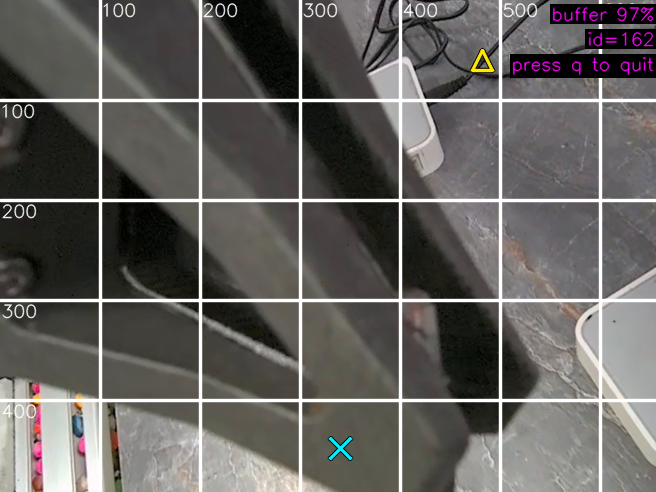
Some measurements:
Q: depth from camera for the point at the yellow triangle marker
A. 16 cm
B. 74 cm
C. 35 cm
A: C.
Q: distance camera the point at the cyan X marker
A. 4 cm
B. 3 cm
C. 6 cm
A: C.
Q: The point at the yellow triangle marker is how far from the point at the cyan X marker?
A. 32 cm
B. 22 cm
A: A.
